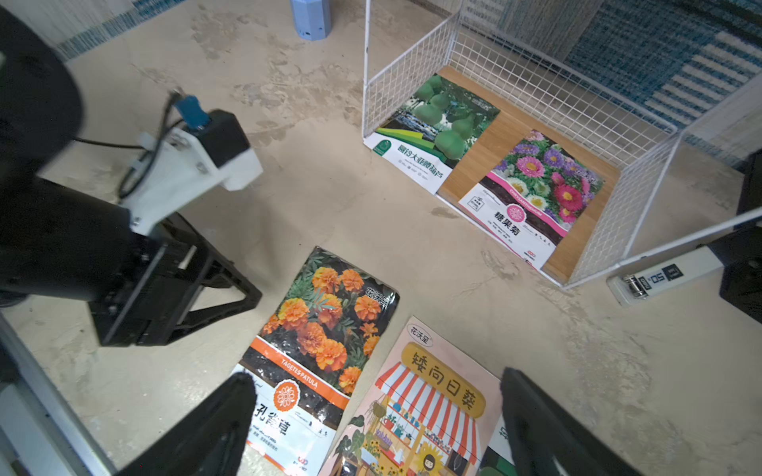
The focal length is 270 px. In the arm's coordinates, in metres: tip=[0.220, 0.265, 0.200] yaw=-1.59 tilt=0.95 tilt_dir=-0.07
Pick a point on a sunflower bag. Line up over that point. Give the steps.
Sunflower bag: pixel (429, 396)
Going straight down, the gripper lands at: (364, 387)
Gap right in the image ≈ 0.063 m
Gap up in the image ≈ -0.006 m
Image right, in the arm's axes = (cos(yaw), sin(yaw)) = (cos(-1.59), sin(-1.59)) = (-0.019, -1.000)
Image up, in the arm's axes = (-sin(yaw), cos(yaw)) = (1.000, -0.019)
Move = gap right * image right + gap up * image up = 0.063 * (-0.019, -1.000) + (-0.006) * (1.000, -0.019) = (-0.007, -0.063) m
Goal = tip + move = (0.220, 0.265) + (-0.007, -0.063) = (0.213, 0.202) m
Distance to move = sqrt((-0.007)^2 + (-0.063)^2) = 0.063 m
Lined up already (within 0.02 m)? 0.063 >= 0.02, so no
